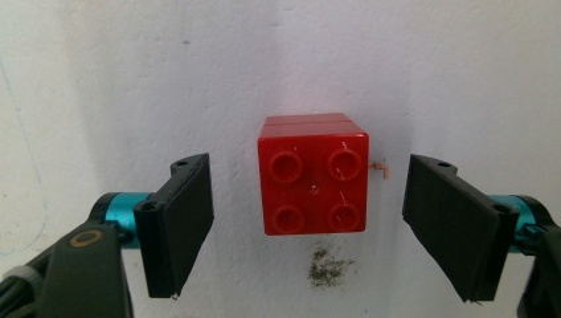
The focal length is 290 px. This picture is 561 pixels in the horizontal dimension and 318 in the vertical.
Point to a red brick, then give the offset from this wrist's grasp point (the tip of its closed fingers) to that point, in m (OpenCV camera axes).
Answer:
[314,174], offset (0.000, -0.003, -0.034)

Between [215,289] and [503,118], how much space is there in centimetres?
14.9

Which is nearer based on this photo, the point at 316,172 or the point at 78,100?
the point at 316,172

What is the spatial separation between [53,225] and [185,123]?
0.082m

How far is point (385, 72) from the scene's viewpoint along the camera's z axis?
0.112m

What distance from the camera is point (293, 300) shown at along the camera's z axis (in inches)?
5.60

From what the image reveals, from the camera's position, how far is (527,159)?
120 mm

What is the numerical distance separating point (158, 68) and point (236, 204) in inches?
2.55

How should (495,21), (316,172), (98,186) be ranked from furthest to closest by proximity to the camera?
(98,186), (495,21), (316,172)

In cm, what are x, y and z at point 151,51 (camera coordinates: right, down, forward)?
(-5.0, -4.2, 11.1)

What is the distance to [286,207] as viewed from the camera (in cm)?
8.1

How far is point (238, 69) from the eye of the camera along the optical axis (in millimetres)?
113

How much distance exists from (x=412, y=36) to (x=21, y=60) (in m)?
0.153

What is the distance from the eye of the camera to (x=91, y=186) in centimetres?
12.7

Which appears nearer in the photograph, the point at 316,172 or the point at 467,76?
the point at 316,172

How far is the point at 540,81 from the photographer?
0.112 m

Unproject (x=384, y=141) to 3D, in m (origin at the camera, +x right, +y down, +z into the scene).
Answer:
(0.043, -0.008, 0.119)

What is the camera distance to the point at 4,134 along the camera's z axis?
0.398 ft
